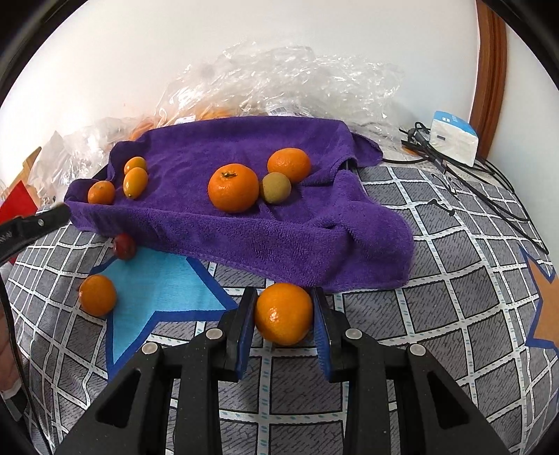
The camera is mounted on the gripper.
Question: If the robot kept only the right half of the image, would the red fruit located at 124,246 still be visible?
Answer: No

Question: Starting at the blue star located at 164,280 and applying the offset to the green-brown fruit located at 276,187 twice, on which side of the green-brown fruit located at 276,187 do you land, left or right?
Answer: Right

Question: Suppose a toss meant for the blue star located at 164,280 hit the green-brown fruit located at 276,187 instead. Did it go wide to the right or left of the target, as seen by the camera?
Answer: Right

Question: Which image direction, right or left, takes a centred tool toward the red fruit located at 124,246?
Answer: Left

